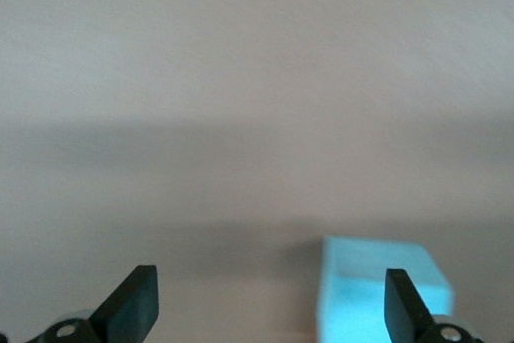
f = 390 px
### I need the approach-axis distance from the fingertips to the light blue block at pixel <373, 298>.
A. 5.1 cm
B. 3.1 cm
B.

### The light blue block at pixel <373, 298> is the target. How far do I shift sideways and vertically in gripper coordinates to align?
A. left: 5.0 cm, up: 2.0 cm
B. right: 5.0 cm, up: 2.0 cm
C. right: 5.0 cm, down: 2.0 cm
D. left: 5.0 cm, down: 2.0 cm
C.

